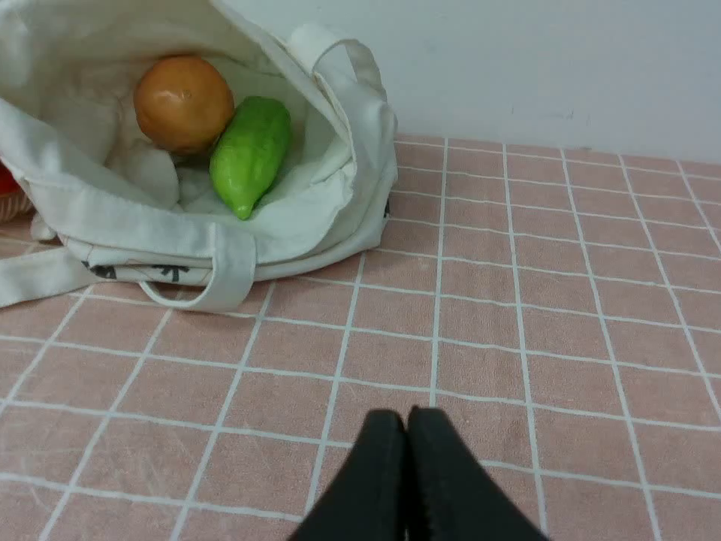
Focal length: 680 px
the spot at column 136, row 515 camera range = 249 mm
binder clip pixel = no binder clip in view
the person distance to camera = not in this picture
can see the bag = true
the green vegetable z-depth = 395 mm
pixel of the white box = not visible
